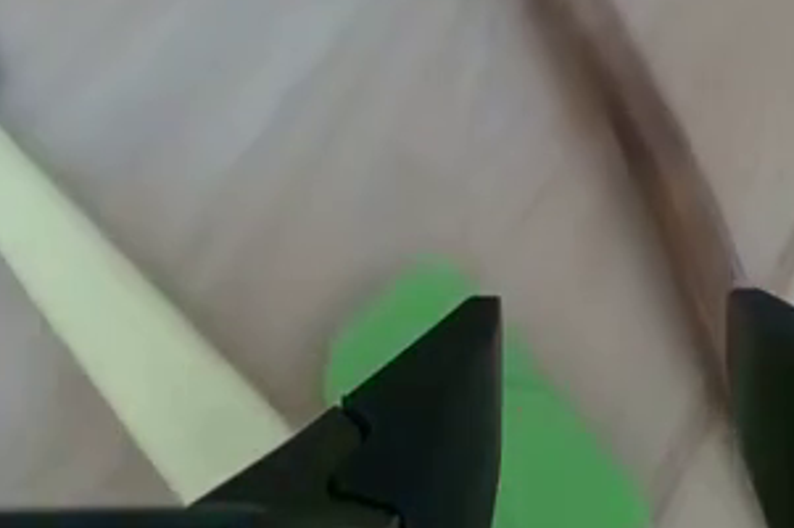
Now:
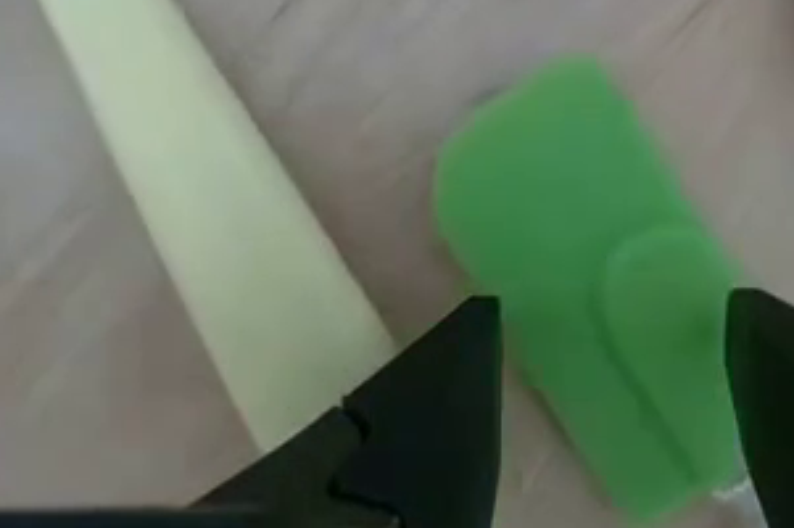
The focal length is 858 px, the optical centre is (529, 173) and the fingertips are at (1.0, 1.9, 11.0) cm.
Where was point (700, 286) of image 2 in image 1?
[550, 436]
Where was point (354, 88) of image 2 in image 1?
[263, 289]
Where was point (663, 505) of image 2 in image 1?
out of view
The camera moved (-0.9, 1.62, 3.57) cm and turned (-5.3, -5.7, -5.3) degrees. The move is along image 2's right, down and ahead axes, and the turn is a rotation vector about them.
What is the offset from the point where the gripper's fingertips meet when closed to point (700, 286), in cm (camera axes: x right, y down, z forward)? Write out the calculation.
In image 1: (550, 436)
Lens distortion: small
Corrected for the turn = (550, 436) rotated by (5.3, 5.7, 5.3) degrees = (614, 357)
Parallax in x = 614 − 700 = -86 px
Pixels from centre = 614 − 529 = 85 px
Depth = (focal length × move right − pixels from centre × move ahead) ÷ parallax = (858 × (-0.9) − 85 × 3.57) ÷ (-86) = (-772.2 − 303.45) ÷ (-86) = -1075.65 ÷ (-86) = 12.5 cm
Right of the camera = (x − centre x) × depth ÷ focal length = (700 − 529) × 12.5 ÷ 858 = 2.5 cm
Down from the camera = (y − centre y) × depth ÷ focal length = (286 − 173) × 12.5 ÷ 858 = 1.6 cm
Offset = (right, down, depth) − fingertips = (2.5, 1.6, 12.5) − (1.0, 1.9, 11.0) = (1.5, -0.3, 1.5) cm
Would the fingertips close on that exact spot? no
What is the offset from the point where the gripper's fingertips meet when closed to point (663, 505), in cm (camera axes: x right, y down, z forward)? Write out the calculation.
In image 1: out of view, so can't triangulate
Estimated depth ≈ 11.8 cm
Right of the camera = (x − centre x) × depth ÷ focal length = (663 − 529) × 11.8 ÷ 858 = 1.8 cm
Down from the camera = (y − centre y) × depth ÷ focal length = (505 − 173) × 11.8 ÷ 858 = 4.6 cm
Offset = (right, down, depth) − fingertips = (1.8, 4.6, 11.8) − (1.0, 1.9, 11.0) = (0.8, 2.7, 0.8) cm
Would the fingertips close on that exact spot? no
